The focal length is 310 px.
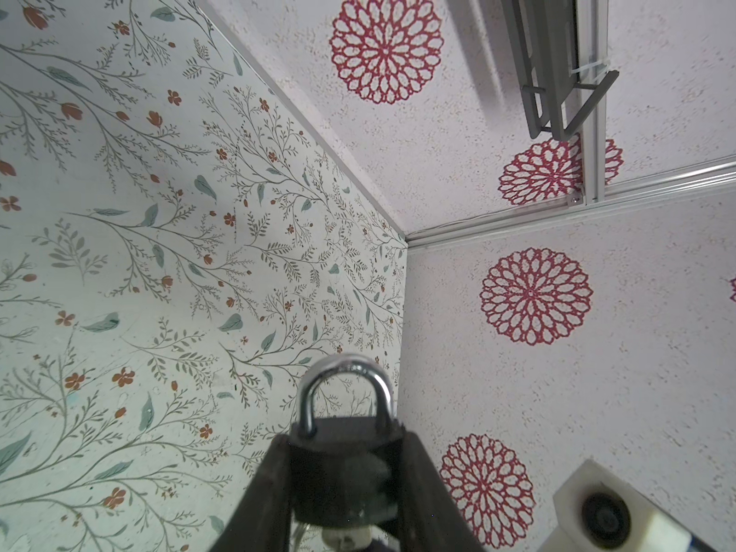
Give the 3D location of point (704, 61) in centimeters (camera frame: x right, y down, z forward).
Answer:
(45.4, -27.1, 44.8)

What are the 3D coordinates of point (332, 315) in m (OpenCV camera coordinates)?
(-0.066, 0.065, 0.541)

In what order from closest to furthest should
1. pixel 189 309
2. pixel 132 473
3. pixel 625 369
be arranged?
pixel 132 473 < pixel 189 309 < pixel 625 369

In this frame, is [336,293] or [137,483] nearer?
[137,483]

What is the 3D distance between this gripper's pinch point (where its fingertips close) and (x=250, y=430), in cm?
34.6

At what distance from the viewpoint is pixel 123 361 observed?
0.28 metres

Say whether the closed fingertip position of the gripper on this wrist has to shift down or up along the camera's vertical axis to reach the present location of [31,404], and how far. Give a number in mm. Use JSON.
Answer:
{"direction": "down", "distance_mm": 43}

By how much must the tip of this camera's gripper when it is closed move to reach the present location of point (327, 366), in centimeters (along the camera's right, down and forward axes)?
(-0.4, -2.7, -1.1)

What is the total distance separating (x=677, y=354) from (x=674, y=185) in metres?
0.29

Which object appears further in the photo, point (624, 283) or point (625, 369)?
point (624, 283)

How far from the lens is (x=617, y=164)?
0.61m

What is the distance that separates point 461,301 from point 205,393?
0.60m

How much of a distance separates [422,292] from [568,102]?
48.6 centimetres

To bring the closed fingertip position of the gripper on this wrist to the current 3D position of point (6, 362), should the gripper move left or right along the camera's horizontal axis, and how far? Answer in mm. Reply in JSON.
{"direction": "left", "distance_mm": 265}

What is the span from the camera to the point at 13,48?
0.772 ft

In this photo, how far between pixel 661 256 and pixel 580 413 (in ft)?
1.00

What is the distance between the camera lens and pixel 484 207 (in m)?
0.76

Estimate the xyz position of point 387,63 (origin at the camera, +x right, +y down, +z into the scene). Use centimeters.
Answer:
(2.9, -32.0, 49.4)

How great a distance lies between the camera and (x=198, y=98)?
1.230ft

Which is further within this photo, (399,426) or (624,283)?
(624,283)

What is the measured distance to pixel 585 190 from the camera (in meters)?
0.64

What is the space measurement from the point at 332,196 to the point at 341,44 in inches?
8.90

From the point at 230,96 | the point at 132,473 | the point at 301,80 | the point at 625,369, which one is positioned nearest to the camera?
the point at 132,473

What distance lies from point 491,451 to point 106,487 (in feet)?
2.01

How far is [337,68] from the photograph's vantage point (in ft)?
1.67

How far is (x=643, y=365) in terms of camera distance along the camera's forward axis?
55.3 centimetres

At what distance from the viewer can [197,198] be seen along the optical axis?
1.172 feet
